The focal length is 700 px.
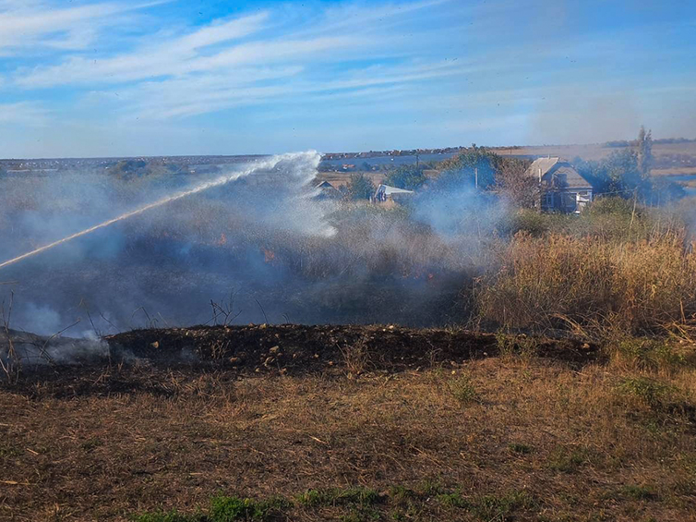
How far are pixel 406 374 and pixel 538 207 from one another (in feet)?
44.5

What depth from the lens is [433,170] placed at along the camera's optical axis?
31.9 m

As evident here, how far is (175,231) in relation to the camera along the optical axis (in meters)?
16.5

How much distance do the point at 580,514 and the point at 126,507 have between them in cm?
296

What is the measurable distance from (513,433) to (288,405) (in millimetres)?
2227

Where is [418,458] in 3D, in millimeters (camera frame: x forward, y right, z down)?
(5550, 555, 1558)

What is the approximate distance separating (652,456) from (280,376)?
4.06m

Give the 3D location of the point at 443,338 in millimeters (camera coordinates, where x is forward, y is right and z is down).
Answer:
(9568, 1296, 1054)

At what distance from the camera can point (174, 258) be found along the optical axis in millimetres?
15838

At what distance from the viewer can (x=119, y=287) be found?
14.4 m

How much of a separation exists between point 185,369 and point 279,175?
1065cm

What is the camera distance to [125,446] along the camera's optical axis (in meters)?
5.65

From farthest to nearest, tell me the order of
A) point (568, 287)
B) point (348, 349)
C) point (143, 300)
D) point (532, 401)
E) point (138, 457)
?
point (143, 300), point (568, 287), point (348, 349), point (532, 401), point (138, 457)

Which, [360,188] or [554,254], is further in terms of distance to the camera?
[360,188]

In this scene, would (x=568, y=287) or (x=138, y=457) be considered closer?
(x=138, y=457)

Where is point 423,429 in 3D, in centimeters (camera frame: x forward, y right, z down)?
(628, 67, 150)

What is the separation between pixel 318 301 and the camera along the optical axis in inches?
516

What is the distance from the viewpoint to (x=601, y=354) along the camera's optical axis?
9.10 metres

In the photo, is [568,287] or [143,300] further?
[143,300]

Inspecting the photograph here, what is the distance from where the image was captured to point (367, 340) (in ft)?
30.4

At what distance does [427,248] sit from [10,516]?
10.5 m

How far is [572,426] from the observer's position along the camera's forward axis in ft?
21.0

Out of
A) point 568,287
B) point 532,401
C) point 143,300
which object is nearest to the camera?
point 532,401
